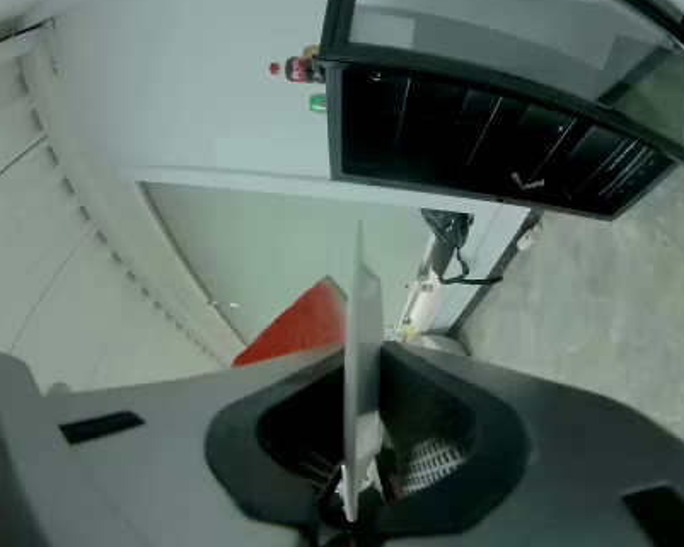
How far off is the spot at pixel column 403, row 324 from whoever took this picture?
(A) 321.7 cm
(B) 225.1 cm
B
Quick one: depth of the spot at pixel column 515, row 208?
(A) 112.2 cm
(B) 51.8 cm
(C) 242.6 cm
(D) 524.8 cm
A
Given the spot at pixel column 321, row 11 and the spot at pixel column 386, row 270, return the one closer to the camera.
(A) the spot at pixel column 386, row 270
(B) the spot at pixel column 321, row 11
B
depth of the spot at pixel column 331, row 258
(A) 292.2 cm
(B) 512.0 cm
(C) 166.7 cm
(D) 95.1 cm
C
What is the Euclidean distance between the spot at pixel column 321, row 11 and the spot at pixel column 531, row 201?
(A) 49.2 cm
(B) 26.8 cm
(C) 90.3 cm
C
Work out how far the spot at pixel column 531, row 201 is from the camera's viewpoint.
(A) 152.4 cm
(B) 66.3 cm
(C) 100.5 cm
B
